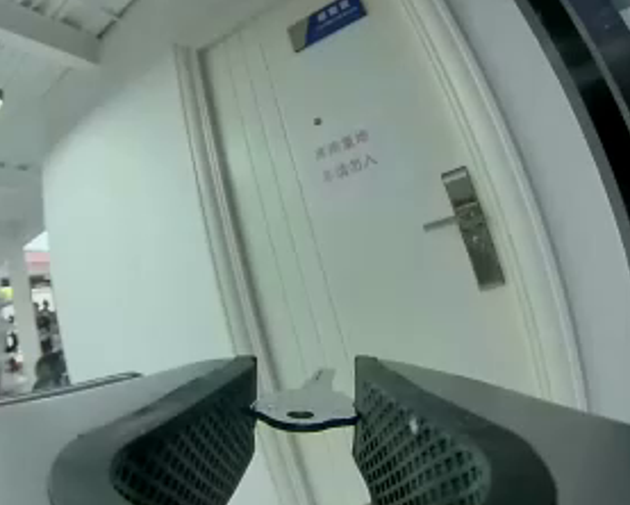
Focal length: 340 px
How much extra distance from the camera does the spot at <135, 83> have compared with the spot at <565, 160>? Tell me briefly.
I'd say 70.2 centimeters.

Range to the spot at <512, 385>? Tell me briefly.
Depth: 85.1 centimeters.

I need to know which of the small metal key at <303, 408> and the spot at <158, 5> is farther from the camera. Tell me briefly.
The spot at <158, 5>, I'd say.

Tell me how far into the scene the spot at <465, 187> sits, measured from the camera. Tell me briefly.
I'd estimate 87.9 centimeters.

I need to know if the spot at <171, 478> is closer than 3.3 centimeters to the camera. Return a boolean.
False

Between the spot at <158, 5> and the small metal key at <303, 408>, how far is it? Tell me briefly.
Roughly 202.2 centimeters in a straight line.

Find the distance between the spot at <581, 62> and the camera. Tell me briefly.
The spot at <581, 62> sits about 64.7 centimeters away.

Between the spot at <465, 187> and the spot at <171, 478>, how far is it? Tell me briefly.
About 94.6 centimeters.

